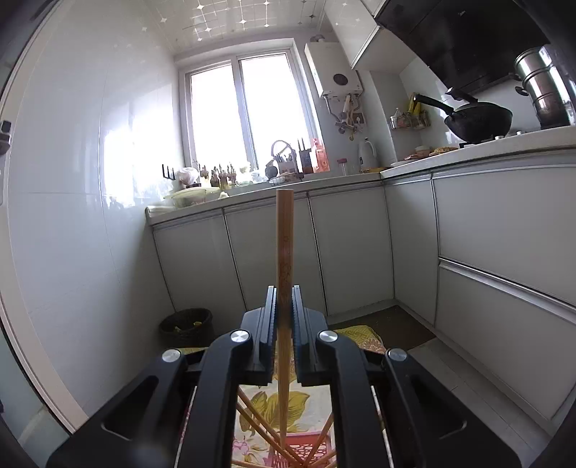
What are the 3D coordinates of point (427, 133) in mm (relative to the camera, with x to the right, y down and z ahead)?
(968, -712, 1150)

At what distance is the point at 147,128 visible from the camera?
1004mm

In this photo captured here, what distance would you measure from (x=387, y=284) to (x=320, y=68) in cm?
155.3

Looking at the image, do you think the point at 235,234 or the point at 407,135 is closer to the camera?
the point at 235,234

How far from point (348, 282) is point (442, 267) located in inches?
19.89

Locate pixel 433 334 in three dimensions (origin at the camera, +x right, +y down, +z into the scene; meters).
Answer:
(0.712, 0.457, 0.809)

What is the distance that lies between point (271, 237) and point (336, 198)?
35.9 centimetres

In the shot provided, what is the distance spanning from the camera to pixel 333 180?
1.014 m

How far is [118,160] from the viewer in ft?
2.424

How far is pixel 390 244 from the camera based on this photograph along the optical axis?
1079 mm

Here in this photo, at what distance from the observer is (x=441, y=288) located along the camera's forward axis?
697 mm

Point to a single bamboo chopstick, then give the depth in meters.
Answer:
[284, 245], 0.100 meters

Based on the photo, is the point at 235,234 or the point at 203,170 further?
the point at 203,170

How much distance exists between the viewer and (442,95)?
0.874 m

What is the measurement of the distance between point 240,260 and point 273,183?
62.6 cm

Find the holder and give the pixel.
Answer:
[306, 449]

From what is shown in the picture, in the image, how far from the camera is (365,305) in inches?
44.32

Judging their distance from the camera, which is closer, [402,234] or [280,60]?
[402,234]

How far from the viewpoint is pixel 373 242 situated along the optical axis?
107.2 cm
